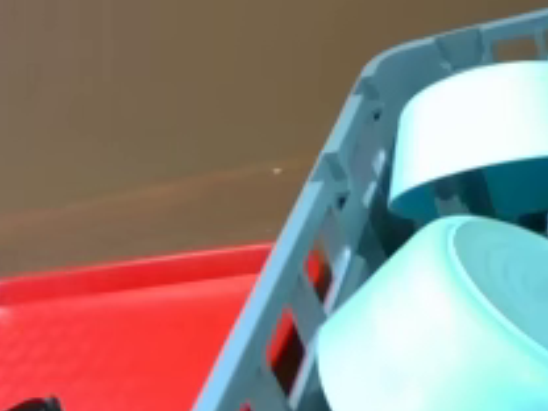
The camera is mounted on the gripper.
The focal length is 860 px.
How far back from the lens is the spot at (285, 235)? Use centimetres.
33.4 cm
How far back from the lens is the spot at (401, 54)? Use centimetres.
49.0 cm
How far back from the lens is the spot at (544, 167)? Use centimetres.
35.8 cm
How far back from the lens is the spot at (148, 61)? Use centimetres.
68.8 cm
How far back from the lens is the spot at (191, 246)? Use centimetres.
62.5 cm
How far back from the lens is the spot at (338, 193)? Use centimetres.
37.8 cm
